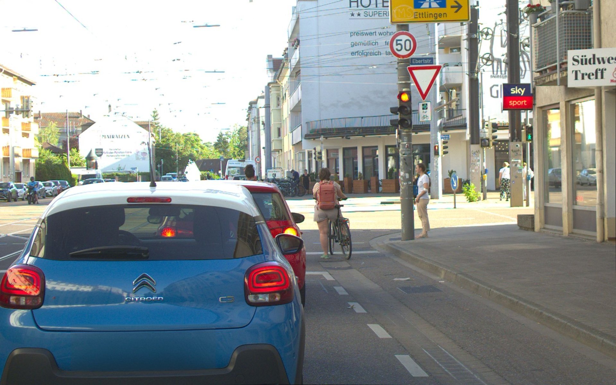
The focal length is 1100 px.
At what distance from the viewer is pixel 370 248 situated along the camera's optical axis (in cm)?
2260

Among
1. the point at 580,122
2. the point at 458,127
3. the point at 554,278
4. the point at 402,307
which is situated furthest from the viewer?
the point at 458,127

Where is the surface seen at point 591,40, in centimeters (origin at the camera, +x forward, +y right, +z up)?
(1903, 494, 255)

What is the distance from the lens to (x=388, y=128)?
66771 mm

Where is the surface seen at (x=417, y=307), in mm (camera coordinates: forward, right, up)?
(12864, 1302, -1379)

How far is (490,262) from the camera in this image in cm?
1673

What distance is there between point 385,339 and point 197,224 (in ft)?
15.7

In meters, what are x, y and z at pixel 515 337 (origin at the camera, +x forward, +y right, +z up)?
(10.16, 1.93, -1.37)

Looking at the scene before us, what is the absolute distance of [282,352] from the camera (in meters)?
5.66

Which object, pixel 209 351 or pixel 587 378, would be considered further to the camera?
pixel 587 378

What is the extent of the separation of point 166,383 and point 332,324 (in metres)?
6.02

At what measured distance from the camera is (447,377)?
8.46 meters

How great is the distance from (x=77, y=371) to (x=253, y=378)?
89 cm

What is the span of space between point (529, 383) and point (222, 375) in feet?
11.1

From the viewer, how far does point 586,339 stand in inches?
380

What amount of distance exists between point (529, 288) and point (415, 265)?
537 cm

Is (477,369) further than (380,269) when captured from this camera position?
No

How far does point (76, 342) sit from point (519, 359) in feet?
15.6

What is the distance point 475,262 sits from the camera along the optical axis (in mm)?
17065

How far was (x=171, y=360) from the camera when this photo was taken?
5.53m

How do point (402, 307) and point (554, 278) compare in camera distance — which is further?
point (554, 278)

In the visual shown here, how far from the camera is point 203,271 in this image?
5675 mm

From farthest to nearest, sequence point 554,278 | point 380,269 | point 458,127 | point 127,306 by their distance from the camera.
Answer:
point 458,127
point 380,269
point 554,278
point 127,306
